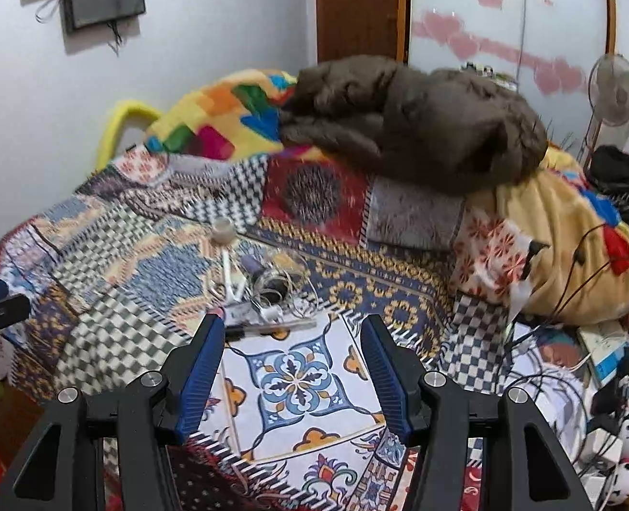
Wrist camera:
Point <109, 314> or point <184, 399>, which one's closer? point <184, 399>
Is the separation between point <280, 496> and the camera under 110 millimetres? no
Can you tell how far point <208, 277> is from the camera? 378 millimetres
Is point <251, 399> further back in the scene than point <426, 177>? no
